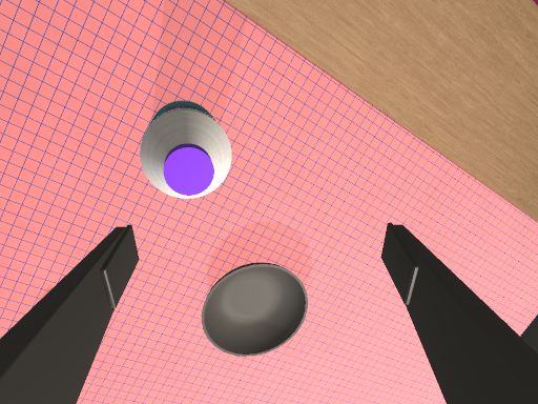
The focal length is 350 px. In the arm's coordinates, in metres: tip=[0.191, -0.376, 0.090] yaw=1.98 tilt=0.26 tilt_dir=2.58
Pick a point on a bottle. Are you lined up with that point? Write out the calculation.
Bottle: pixel (187, 158)
Going straight down, the gripper lands at: (215, 150)
Error right in the image ≈ -0.019 m
Error up in the image ≈ 0.001 m
Image right, in the arm's axes = (cos(yaw), sin(yaw)) = (cos(1.98), sin(1.98)) = (-0.398, 0.917)
Image up, in the arm's axes = (-sin(yaw), cos(yaw)) = (-0.917, -0.398)
Move = error right × image right + error up × image up = -0.019 × (-0.398, 0.917) + 0.001 × (-0.917, -0.398) = (0.007, -0.018) m
Target = tip + move = (0.191, -0.376) + (0.007, -0.018) = (0.198, -0.394) m
Distance to move = √(0.007² + (-0.018)²) = 0.019 m
Lined up (within 0.02 m)? 0.019 < 0.02, so yes
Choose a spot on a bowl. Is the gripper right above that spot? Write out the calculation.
Bowl: pixel (254, 309)
Going straight down, the gripper lands at: (215, 150)
Error right in the image ≈ 0.047 m
Error up in the image ≈ -0.223 m
Image right, in the arm's axes = (cos(yaw), sin(yaw)) = (cos(1.98), sin(1.98)) = (-0.398, 0.917)
Image up, in the arm's axes = (-sin(yaw), cos(yaw)) = (-0.917, -0.398)
Move = error right × image right + error up × image up = 0.047 × (-0.398, 0.917) + (-0.223) × (-0.917, -0.398) = (0.186, 0.132) m
Target = tip + move = (0.191, -0.376) + (0.186, 0.132) = (0.377, -0.244) m
Distance to move = √(0.186² + 0.132²) = 0.228 m
Lined up (within 0.02 m)? 0.228 ≥ 0.02, so no
